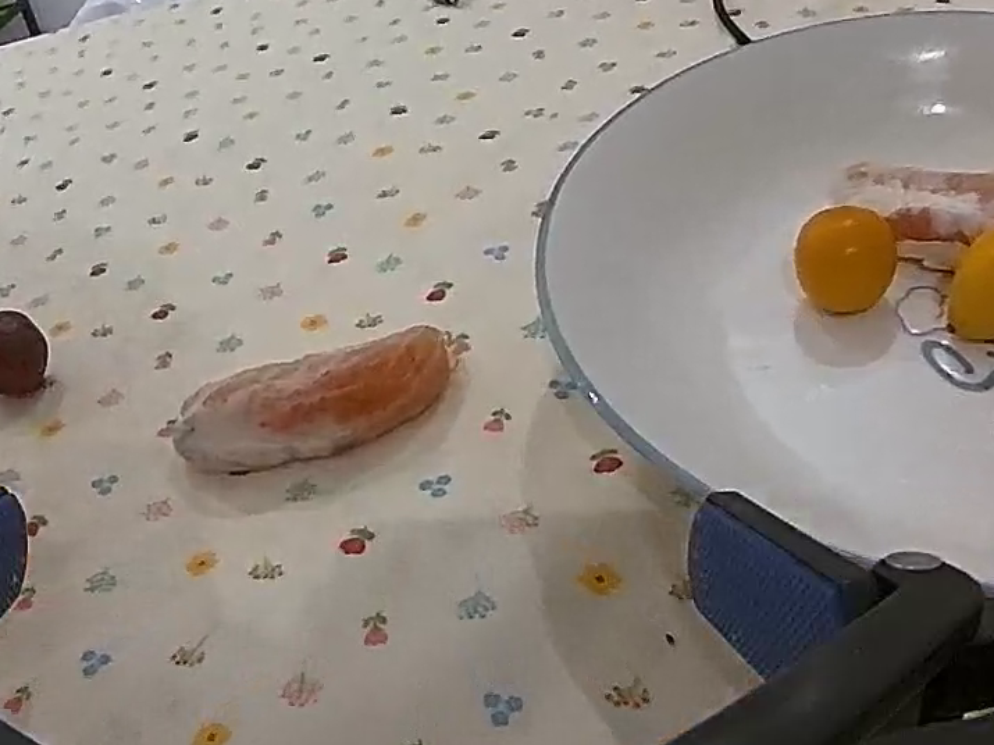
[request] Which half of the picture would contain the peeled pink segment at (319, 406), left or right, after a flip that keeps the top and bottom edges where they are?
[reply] Right
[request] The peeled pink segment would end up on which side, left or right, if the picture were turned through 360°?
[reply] Left
